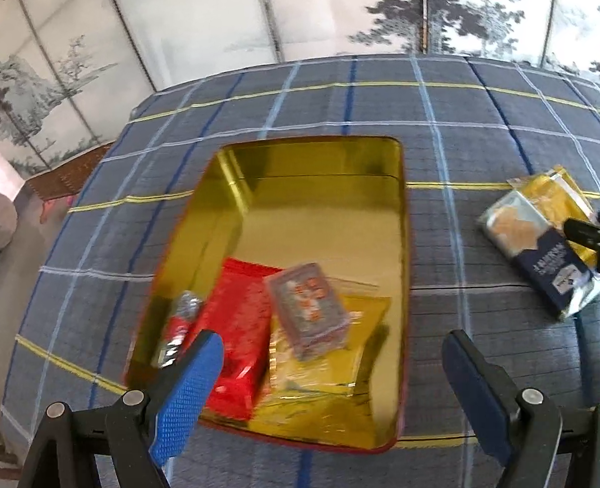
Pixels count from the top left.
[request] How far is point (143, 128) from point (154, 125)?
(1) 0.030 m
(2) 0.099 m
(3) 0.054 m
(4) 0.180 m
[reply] 1
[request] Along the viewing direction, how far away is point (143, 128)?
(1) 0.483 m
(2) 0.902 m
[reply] 1
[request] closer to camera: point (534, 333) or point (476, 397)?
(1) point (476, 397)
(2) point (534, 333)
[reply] 1
